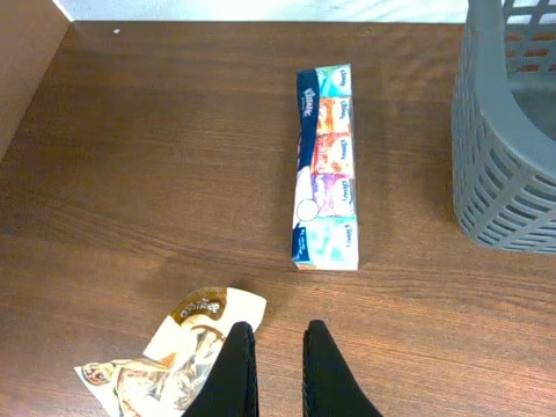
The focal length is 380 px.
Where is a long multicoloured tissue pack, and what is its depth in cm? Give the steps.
Pixel: (324, 213)
Edges: (298, 167), (353, 167)
Size in the image = 353 - 298 = 55 px
Actual size: about 6.7 cm
Distance from the camera = focal length * actual size / size in the image = 380 * 6.7 / 55 = 46.3 cm
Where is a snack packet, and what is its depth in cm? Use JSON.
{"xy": [144, 387], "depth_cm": 40.3}
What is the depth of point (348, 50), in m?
0.584
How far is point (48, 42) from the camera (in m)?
0.680
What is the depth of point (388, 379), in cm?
41.1
